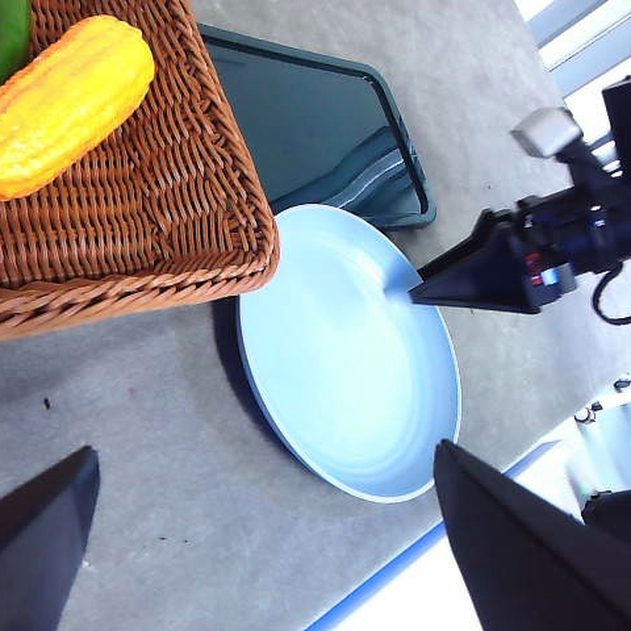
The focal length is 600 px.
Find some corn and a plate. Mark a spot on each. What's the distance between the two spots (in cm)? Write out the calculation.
Corn: at (88, 82), depth ≈ 28.0 cm
Plate: at (351, 364), depth ≈ 41.0 cm
Gap across the image ≈ 20.0 cm
Depth gap = 41.0 − 28.0 = 13.0 cm
Total distance = √(gap across the image² + depth gap²) = √(20.0² + 13.0²) = 23.9 cm
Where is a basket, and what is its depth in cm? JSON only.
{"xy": [158, 222], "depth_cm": 33.2}
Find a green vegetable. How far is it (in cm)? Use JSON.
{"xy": [5, 20], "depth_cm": 28.5}
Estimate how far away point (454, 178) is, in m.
0.612
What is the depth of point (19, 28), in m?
0.288
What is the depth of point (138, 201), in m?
0.332
